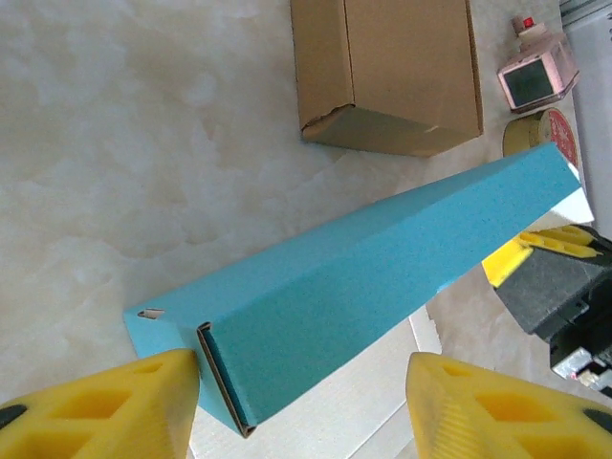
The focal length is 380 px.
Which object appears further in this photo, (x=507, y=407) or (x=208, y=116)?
(x=208, y=116)

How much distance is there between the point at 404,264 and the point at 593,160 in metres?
0.698

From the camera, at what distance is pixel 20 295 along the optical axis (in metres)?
0.167

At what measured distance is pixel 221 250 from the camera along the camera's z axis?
8.81 inches

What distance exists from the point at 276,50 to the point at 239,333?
0.232m

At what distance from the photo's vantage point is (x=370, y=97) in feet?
0.766

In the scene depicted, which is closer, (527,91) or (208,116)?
(208,116)

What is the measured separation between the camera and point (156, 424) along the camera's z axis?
0.226ft

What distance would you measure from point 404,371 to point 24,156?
0.950 ft

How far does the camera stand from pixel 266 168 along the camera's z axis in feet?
0.810

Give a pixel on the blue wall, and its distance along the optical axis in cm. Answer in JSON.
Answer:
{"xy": [363, 288], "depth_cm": 9.7}

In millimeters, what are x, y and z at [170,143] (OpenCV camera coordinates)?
(-73, -50, 213)

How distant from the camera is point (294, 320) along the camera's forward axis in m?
0.088

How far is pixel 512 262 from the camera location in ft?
0.728

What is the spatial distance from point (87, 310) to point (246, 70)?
17.2 cm

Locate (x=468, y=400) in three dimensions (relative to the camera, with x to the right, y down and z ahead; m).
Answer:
(0.030, 0.030, 0.067)

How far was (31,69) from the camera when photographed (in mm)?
177

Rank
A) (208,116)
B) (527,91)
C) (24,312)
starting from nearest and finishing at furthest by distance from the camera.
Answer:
(24,312) < (208,116) < (527,91)
